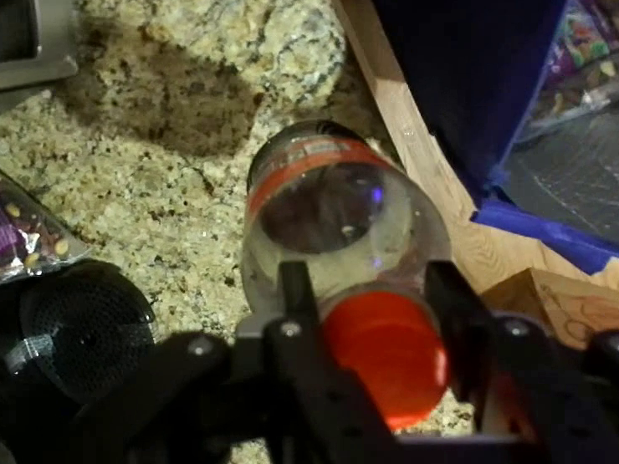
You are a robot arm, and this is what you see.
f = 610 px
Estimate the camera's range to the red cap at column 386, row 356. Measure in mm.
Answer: 137 mm.
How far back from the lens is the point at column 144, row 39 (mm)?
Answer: 465 mm.
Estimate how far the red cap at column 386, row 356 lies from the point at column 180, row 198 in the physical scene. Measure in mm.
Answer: 390 mm.
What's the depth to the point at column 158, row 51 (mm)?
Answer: 466 mm.
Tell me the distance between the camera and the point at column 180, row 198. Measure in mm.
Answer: 503 mm.
